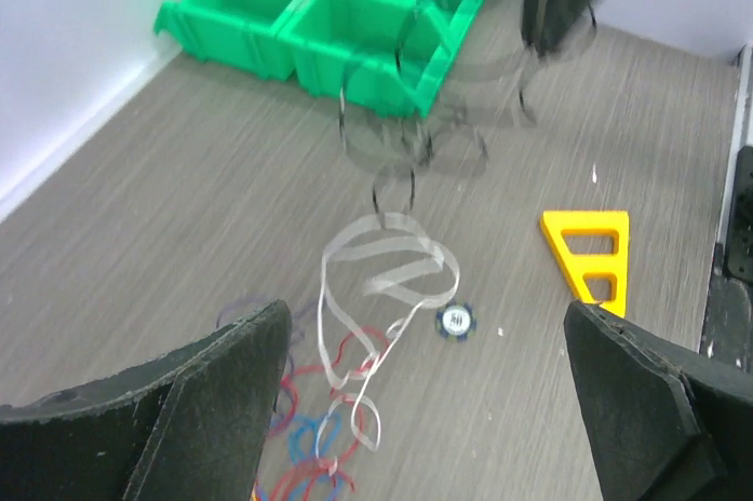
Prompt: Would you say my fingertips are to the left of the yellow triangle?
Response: yes

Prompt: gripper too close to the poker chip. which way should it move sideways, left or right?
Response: left

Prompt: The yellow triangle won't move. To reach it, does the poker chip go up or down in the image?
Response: up

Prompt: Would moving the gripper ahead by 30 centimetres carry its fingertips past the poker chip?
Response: yes

